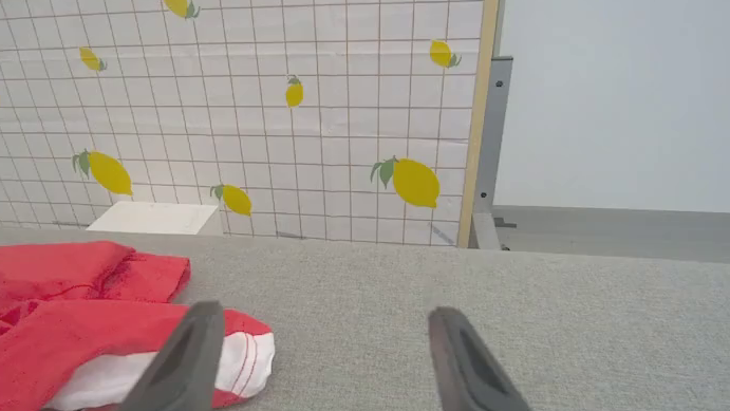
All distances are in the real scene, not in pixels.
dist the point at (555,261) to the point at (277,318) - 0.223 metres
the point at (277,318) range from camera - 0.340 metres
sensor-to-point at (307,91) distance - 0.885 metres
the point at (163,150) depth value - 0.963 metres
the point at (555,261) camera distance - 0.422 metres
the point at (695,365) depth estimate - 0.309 metres
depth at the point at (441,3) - 0.809 metres
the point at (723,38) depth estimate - 0.950 metres
